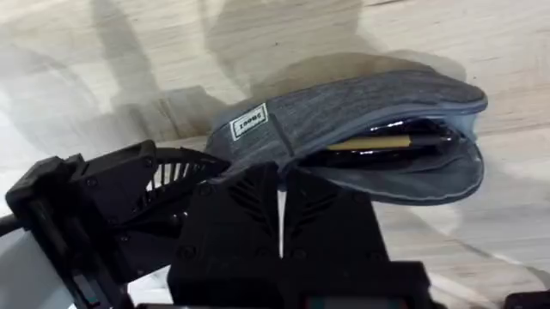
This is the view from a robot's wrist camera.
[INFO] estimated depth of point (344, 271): 10.2 cm
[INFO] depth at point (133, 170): 20.3 cm
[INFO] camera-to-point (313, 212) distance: 13.5 cm
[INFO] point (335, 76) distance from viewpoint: 28.0 cm
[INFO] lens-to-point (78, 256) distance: 19.1 cm
